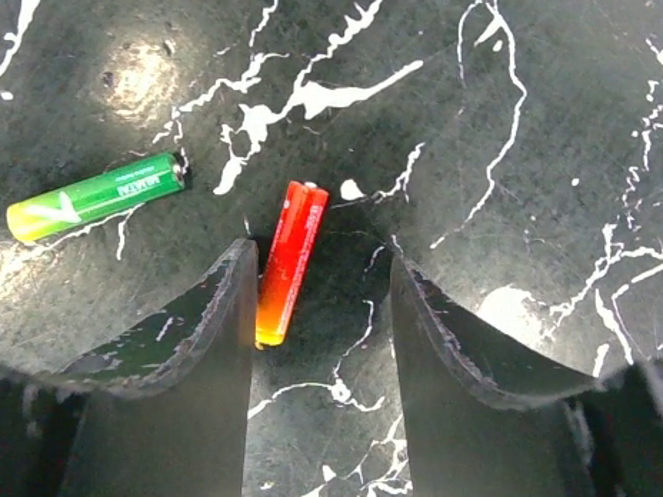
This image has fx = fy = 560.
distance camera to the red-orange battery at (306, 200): 14.6 centimeters
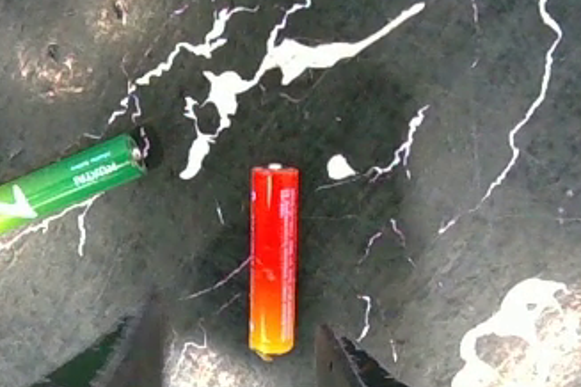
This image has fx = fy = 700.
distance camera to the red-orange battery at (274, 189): 15.3 centimeters
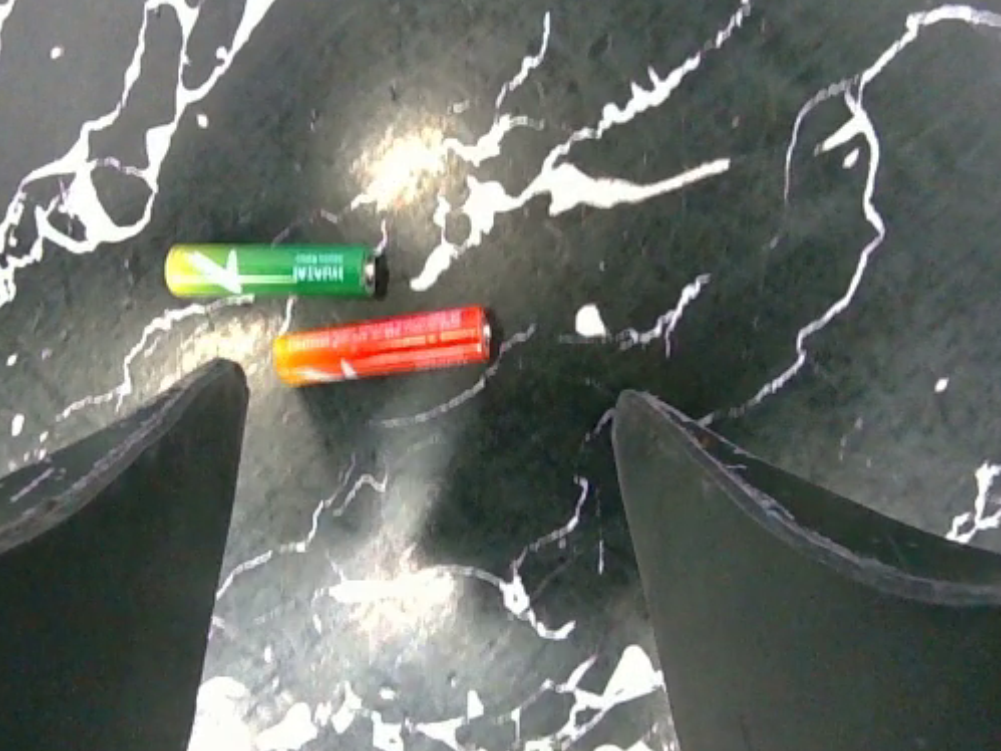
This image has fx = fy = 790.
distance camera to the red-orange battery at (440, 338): 15.2 centimeters
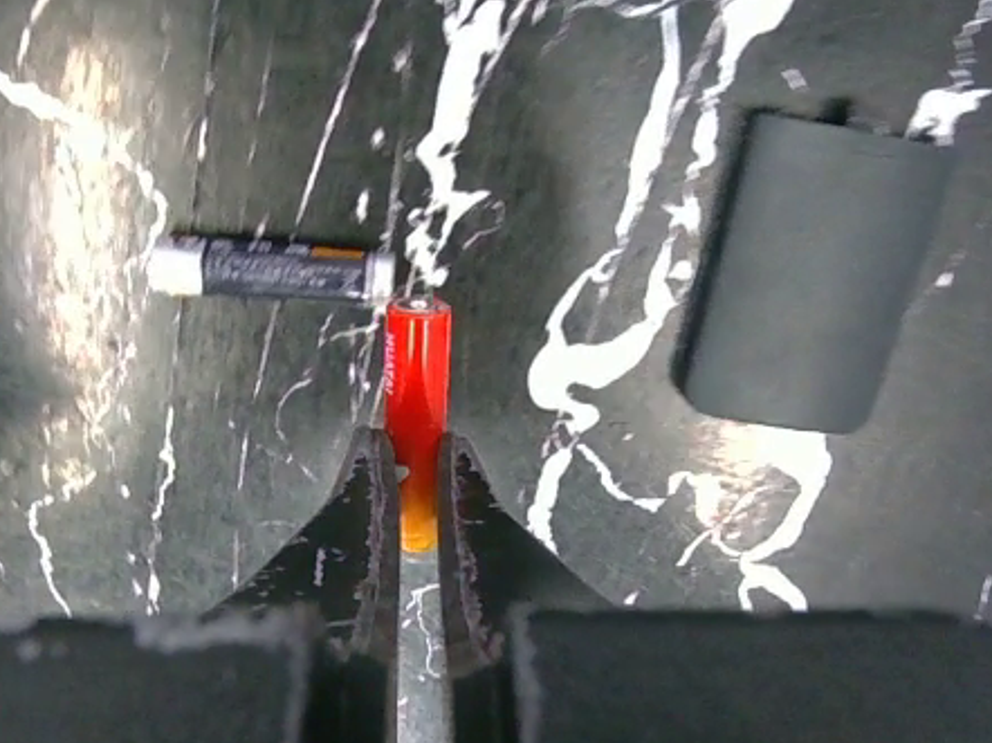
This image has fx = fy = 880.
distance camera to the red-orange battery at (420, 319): 13.6 centimeters
